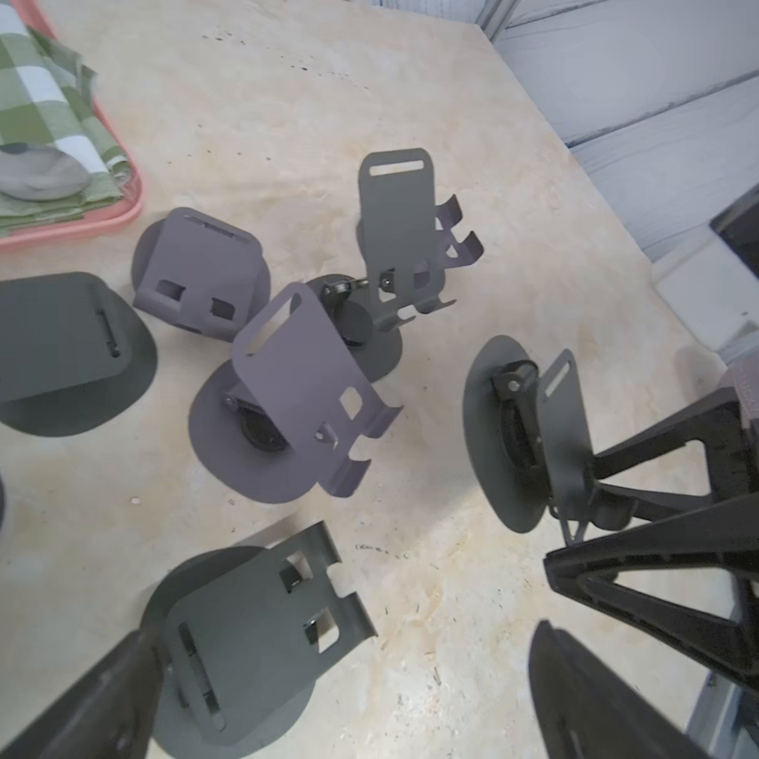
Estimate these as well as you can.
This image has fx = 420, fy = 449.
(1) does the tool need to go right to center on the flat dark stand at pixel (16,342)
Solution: No.
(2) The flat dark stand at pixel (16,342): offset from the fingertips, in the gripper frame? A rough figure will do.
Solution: 143 mm left, 25 mm up, 118 mm forward.
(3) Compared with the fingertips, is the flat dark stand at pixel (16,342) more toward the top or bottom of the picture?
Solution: Top.
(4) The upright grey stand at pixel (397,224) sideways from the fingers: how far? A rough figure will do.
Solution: 34 mm right.
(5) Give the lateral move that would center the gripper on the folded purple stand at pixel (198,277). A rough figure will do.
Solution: 78 mm left.
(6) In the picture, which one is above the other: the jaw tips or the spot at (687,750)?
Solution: The jaw tips.
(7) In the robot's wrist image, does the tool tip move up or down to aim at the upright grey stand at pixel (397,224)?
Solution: Up.
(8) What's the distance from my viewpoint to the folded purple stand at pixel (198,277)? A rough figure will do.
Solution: About 243 mm.
